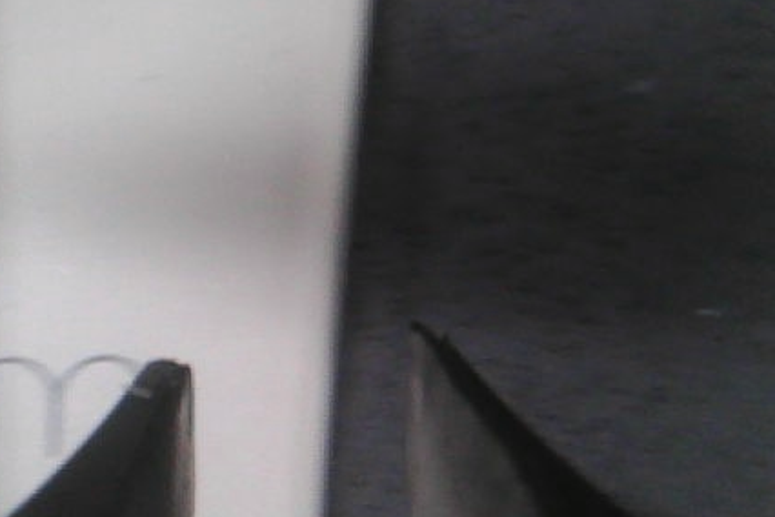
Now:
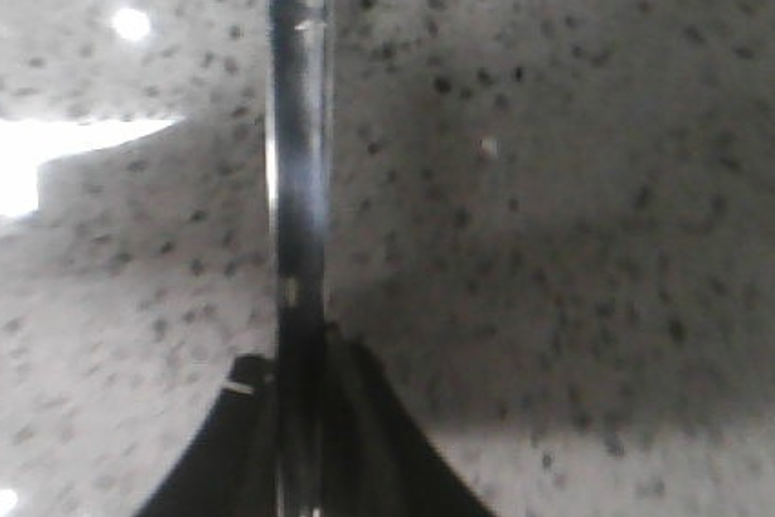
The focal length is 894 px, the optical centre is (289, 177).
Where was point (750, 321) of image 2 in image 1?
out of view
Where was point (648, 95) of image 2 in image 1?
out of view
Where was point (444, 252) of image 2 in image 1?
out of view
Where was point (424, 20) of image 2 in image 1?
out of view
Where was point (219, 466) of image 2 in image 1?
on the gripper
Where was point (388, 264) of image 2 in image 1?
out of view
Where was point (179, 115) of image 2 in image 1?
out of view
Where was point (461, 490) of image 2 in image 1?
on the gripper
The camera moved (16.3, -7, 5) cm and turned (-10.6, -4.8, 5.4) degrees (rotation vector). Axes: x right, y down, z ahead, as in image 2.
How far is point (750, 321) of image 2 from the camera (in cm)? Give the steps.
In image 1: out of view, so can't triangulate
Depth by eye ~ 12.3 cm
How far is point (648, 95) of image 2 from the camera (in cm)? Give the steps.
In image 1: out of view, so can't triangulate
Depth by eye ~ 11.5 cm
